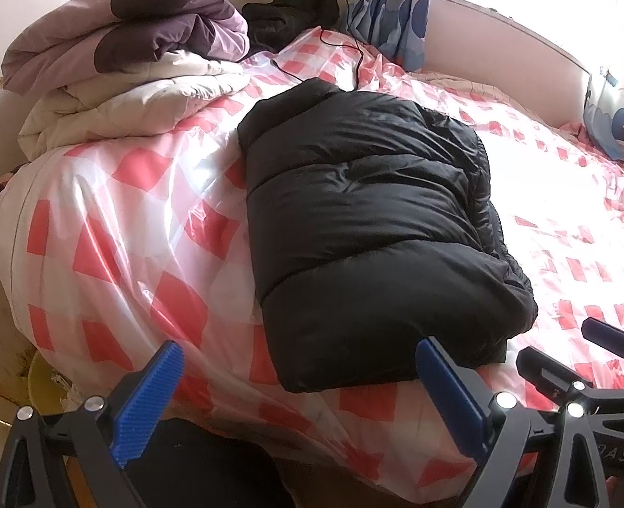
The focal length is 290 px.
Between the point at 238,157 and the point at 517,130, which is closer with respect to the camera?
the point at 238,157

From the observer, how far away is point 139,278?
0.224m

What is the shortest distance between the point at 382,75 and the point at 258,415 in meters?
0.967

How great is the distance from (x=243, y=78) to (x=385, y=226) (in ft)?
1.484

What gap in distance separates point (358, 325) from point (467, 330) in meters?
0.076

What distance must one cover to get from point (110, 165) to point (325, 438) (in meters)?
0.370

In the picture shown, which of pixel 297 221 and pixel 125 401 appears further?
pixel 297 221

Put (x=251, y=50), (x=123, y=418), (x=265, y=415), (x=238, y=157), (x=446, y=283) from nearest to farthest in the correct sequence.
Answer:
(x=123, y=418)
(x=446, y=283)
(x=265, y=415)
(x=238, y=157)
(x=251, y=50)

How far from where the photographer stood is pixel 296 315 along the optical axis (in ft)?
0.581

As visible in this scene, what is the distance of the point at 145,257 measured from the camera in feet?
0.755

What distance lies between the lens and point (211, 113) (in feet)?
1.241

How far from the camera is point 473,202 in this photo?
26.7 cm

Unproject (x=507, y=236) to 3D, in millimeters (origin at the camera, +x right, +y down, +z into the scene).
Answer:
(350, -35, 425)

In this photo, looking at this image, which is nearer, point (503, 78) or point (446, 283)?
point (446, 283)

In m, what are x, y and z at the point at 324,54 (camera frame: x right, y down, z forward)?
(0.047, -0.650, 0.768)

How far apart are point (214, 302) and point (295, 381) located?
0.127 m

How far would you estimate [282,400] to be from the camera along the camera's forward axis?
247 millimetres

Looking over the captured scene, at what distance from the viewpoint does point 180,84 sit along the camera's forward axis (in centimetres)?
26.9

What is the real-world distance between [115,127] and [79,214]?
116 mm

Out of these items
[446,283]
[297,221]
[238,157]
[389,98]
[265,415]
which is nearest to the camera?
[446,283]

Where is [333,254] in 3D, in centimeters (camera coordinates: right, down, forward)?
(1.4, 0.0, 18.8)

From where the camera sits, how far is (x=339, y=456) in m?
0.261

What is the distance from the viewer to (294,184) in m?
0.239
